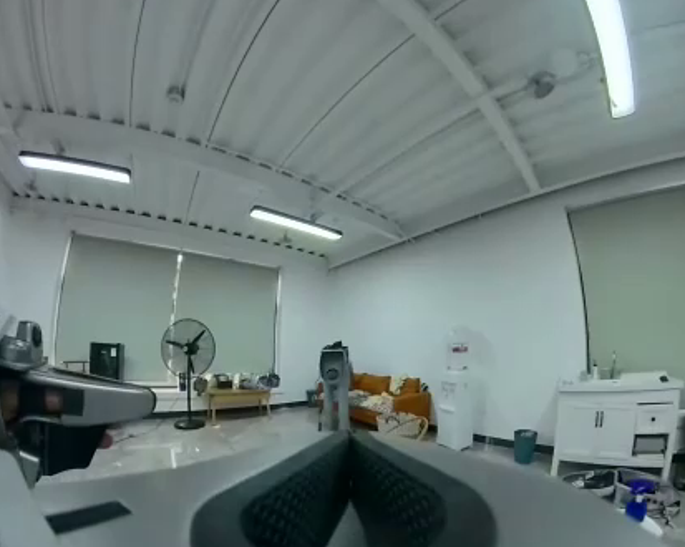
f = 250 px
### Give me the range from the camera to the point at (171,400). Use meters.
About 2.849 meters from the camera.

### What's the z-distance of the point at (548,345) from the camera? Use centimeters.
Depth: 193.7 centimeters.

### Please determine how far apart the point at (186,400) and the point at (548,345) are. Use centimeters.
The distance is about 457.0 centimeters.

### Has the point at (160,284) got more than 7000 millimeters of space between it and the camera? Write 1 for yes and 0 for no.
0

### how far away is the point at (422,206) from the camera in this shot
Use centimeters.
Somewhere near 308.1 centimeters.

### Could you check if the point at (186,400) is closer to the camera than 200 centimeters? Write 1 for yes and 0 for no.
0

